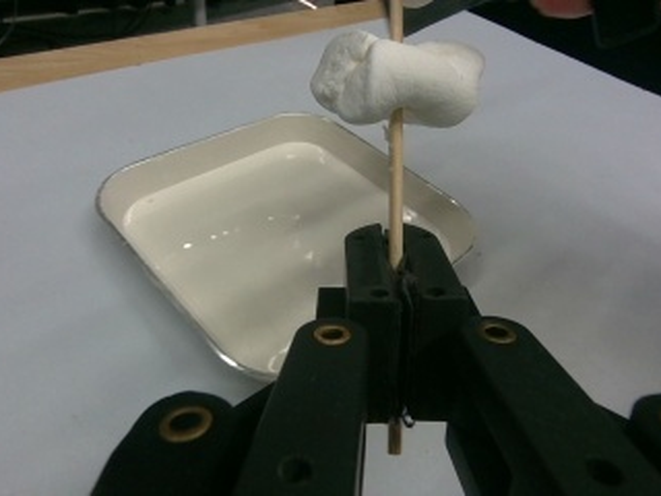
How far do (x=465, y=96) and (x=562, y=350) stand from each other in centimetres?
15.2

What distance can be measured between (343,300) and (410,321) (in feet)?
0.047

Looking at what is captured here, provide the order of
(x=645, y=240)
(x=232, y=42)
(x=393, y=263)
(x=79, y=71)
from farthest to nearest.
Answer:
(x=232, y=42) > (x=79, y=71) > (x=645, y=240) > (x=393, y=263)

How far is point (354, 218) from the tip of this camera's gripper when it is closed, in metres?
0.141

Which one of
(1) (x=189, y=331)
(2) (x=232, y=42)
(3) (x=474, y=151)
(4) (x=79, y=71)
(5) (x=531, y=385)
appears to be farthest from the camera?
(2) (x=232, y=42)

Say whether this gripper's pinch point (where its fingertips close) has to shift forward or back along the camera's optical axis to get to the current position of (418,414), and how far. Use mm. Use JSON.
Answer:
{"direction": "back", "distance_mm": 34}

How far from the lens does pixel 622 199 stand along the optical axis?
0.299m

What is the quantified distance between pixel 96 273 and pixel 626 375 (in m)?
0.248

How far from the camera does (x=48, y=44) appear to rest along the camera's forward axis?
1.652 metres

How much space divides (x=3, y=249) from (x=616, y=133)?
1.419ft

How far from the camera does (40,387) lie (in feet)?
0.554

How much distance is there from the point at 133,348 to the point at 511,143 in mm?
289

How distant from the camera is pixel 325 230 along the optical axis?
0.243 metres

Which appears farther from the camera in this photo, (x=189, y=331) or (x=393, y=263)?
(x=189, y=331)

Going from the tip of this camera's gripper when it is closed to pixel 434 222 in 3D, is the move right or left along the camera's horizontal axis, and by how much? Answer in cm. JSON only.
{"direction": "right", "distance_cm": 4.6}

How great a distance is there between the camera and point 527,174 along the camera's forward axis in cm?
30.7

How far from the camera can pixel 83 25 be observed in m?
1.794

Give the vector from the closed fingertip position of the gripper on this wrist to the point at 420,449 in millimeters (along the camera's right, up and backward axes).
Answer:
(21, -68, -54)

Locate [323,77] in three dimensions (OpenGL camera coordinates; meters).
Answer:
(-0.002, 0.044, -0.117)

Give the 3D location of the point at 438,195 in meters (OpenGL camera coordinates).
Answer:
(0.061, 0.029, -0.248)

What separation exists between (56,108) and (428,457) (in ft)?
0.998

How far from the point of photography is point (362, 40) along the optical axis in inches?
4.18

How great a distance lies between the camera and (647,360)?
8.16 inches

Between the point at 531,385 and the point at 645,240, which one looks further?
the point at 645,240

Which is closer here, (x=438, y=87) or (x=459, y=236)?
(x=438, y=87)

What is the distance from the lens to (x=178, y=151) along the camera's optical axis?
24.9cm

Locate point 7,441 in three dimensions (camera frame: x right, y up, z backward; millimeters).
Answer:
(-110, -66, -155)
